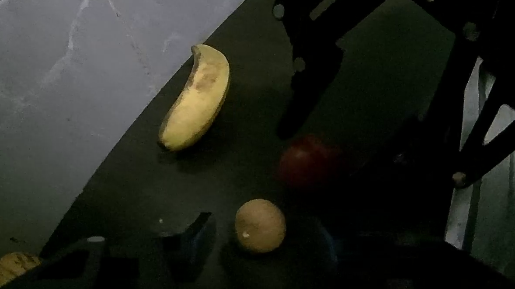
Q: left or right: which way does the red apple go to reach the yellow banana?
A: left
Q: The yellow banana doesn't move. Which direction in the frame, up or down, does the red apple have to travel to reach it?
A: up
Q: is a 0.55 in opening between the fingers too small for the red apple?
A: yes
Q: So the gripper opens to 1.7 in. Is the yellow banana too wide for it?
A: no
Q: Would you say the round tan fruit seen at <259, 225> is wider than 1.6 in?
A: no
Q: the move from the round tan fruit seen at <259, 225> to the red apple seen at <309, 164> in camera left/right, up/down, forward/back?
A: 1.0 in right, 1.1 in up, 0.4 in forward
